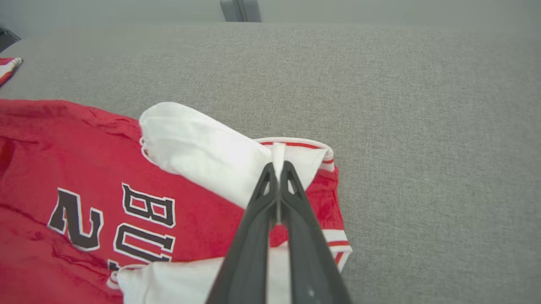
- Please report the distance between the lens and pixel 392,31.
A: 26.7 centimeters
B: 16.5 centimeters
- A
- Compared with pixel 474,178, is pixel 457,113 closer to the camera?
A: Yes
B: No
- B
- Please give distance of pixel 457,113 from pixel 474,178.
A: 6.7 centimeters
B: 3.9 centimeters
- A
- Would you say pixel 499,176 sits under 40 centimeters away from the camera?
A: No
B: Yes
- B
